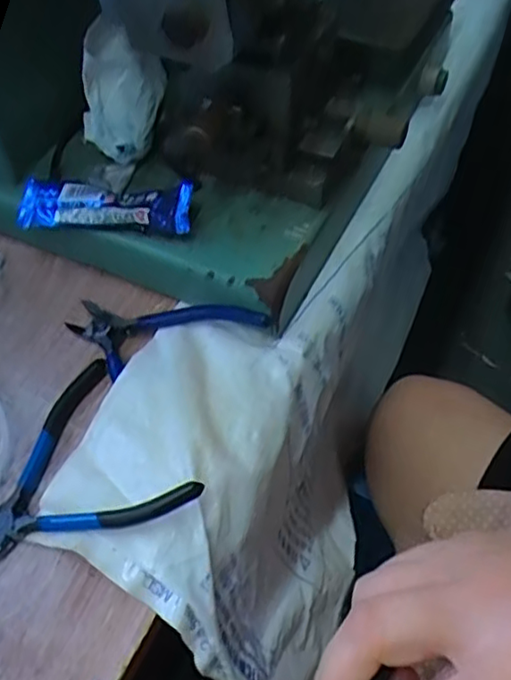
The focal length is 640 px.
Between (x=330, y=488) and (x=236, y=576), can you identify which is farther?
(x=330, y=488)

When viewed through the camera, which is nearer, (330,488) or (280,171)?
(280,171)

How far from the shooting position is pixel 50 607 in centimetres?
30.5

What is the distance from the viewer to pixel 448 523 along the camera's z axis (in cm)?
50.3

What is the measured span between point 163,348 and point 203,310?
1.34 inches

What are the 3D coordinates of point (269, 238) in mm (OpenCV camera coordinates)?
(8, -60, 382)

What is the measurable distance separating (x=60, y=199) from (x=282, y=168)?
0.456ft

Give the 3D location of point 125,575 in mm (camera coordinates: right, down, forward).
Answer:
(-62, 112, 303)

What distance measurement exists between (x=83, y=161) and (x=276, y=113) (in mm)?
141

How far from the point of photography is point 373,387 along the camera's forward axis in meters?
0.741

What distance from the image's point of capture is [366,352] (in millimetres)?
702

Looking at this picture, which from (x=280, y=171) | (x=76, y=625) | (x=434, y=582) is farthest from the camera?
(x=280, y=171)

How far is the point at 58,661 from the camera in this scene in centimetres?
29.2

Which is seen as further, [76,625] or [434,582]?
[76,625]

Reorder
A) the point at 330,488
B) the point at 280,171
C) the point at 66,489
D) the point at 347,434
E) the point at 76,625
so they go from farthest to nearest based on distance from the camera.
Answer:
1. the point at 347,434
2. the point at 330,488
3. the point at 280,171
4. the point at 66,489
5. the point at 76,625

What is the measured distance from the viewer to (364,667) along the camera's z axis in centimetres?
19.1

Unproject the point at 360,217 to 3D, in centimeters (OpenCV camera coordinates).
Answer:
(7.3, -8.5, 44.6)

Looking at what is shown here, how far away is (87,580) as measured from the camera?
310 millimetres

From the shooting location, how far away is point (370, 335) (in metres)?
0.701

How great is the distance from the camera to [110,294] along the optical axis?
421 mm

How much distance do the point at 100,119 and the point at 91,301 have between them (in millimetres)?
113

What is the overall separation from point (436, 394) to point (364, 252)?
216mm

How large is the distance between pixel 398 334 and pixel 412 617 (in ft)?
2.114
